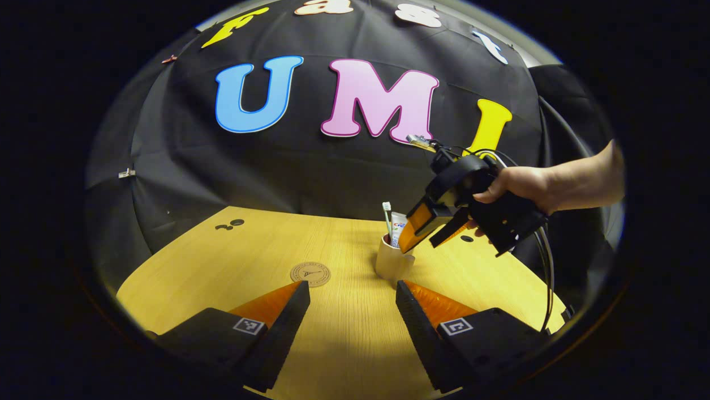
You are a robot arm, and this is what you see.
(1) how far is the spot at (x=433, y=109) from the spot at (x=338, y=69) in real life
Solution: about 33.5 cm
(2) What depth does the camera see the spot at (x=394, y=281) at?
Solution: about 34.0 cm
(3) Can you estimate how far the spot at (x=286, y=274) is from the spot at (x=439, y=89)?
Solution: about 74.3 cm
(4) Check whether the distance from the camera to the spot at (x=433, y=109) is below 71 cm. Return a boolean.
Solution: true
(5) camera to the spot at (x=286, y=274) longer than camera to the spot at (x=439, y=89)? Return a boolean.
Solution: false
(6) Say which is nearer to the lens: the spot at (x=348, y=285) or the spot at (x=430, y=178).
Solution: the spot at (x=348, y=285)
